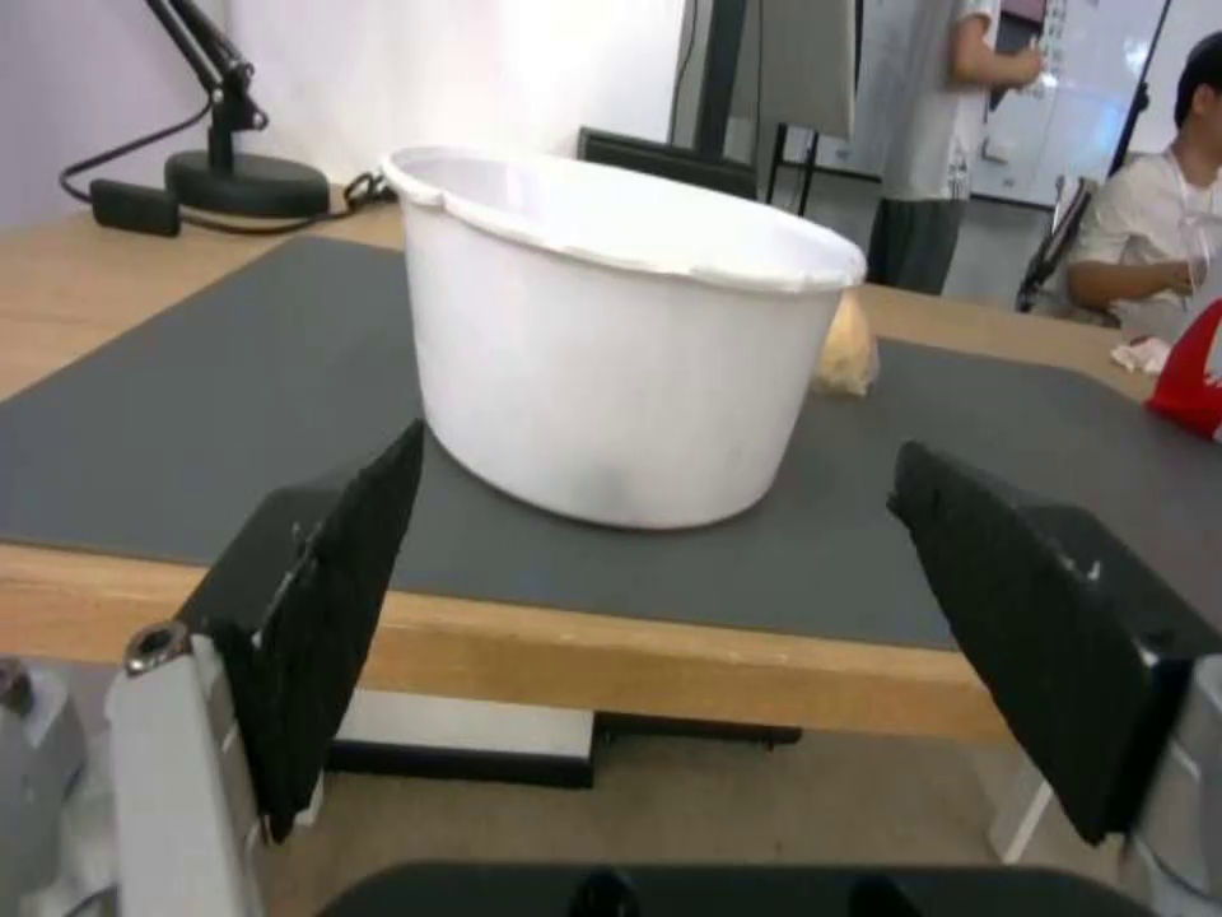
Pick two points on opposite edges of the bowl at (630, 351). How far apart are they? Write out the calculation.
Physical span: about 17.2 cm
Edge pixels: (410, 301), (806, 391)
Span in the image = sqrt((806 - 410)^2 + (391 - 301)^2) = 406 px
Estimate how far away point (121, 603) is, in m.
0.192
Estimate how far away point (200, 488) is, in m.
0.231
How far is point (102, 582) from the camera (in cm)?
19.2
